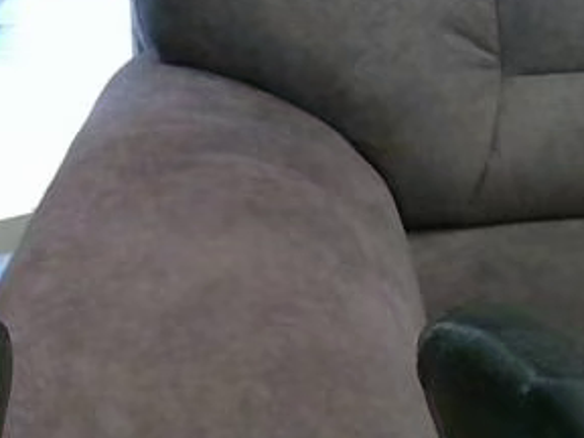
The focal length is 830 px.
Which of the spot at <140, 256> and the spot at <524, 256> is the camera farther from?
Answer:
The spot at <524, 256>
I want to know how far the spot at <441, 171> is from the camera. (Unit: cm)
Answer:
Around 72.9cm
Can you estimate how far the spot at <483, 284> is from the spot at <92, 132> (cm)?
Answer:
Around 33.3cm
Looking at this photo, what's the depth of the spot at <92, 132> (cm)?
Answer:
Around 65.3cm
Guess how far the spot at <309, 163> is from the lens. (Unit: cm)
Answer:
Around 64.0cm
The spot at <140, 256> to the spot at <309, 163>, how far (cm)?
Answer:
Around 21.4cm
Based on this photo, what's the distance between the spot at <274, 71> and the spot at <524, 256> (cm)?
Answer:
Around 25.6cm
